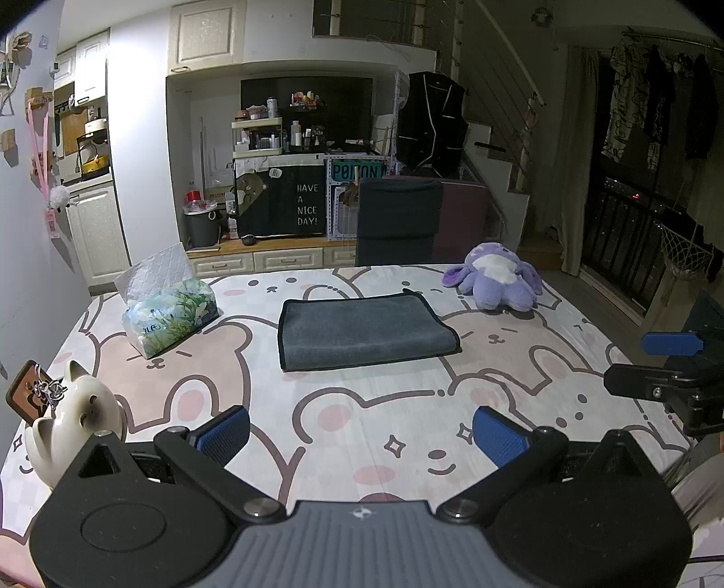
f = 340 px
* **depth to the point at (x=155, y=128):** 5 ft
* **the point at (x=155, y=128) distance from the point at (x=395, y=445):** 7 ft
* **camera depth of the point at (x=628, y=185):** 7 ft
* **depth at the point at (x=218, y=222):** 7 ft
* **the point at (x=162, y=134) distance to camera:** 5 ft
* **depth at the point at (x=364, y=105):** 7 ft
* **farther one between the point at (x=458, y=491) and the point at (x=395, y=445):** the point at (x=395, y=445)
* **Distance (the point at (x=218, y=222), the point at (x=458, y=491)):** 8 ft
